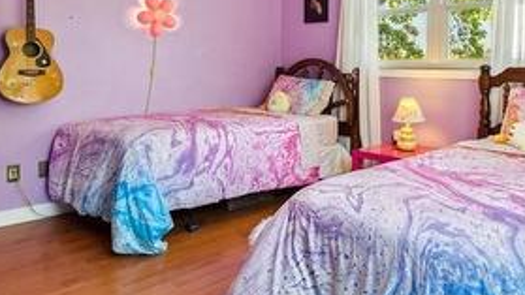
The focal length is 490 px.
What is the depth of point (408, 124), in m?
3.518
